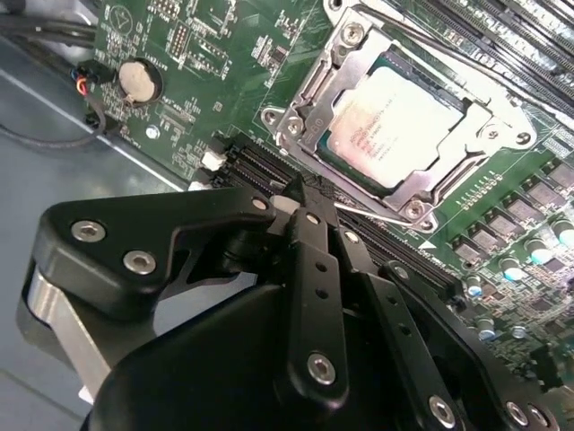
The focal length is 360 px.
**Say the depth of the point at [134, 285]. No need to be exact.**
0.07 metres

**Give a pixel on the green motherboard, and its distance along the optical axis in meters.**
[202, 54], 0.17 metres

